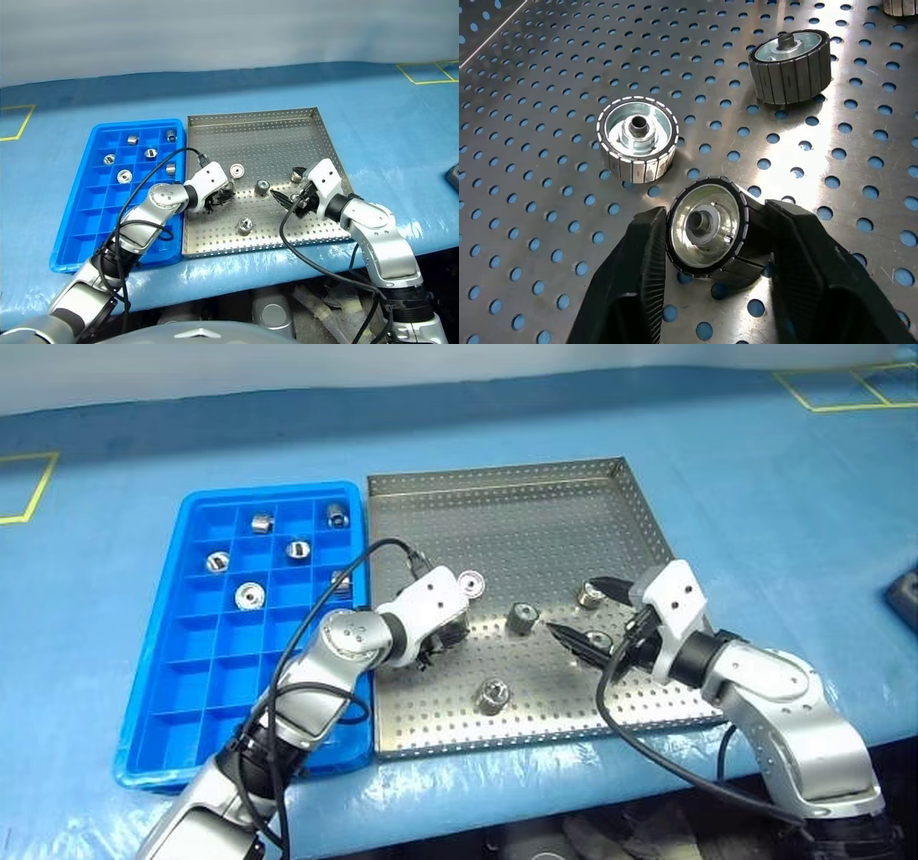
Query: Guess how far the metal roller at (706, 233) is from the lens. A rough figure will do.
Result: 10 cm
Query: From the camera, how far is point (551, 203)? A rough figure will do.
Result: 14 cm
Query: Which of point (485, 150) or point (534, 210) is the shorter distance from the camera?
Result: point (534, 210)
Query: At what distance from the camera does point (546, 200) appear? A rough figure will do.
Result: 15 cm
